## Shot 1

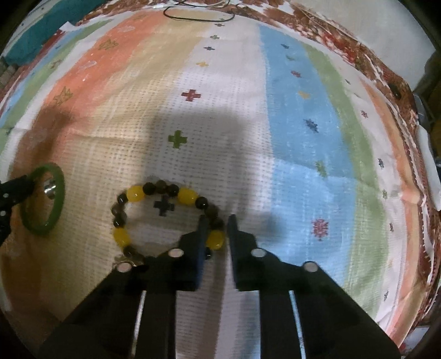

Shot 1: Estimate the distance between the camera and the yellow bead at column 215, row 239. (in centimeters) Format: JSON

{"result_cm": 11.4}

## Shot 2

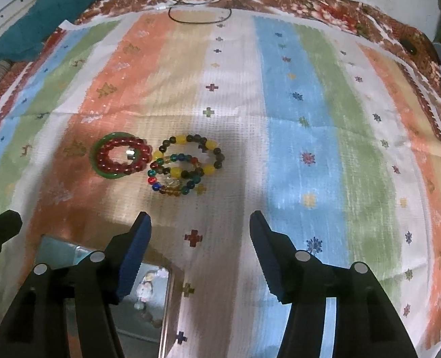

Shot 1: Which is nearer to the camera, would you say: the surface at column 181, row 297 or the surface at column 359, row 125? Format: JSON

{"result": "surface at column 181, row 297"}

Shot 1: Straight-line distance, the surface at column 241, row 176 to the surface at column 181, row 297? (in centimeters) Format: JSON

{"result_cm": 10.6}

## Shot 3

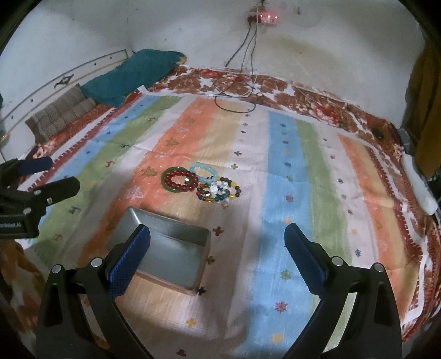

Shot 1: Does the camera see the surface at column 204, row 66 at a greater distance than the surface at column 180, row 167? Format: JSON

{"result": true}

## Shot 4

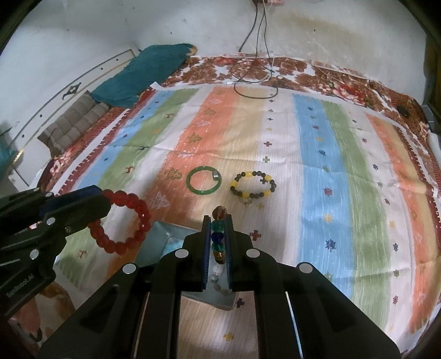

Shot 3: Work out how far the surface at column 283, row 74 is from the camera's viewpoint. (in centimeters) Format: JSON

{"result_cm": 81.6}

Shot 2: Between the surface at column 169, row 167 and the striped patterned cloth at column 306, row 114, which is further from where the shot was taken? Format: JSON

{"result": "striped patterned cloth at column 306, row 114"}

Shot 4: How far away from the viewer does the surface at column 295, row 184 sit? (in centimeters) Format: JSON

{"result_cm": 31.7}

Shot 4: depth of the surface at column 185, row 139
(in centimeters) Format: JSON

{"result_cm": 43.7}

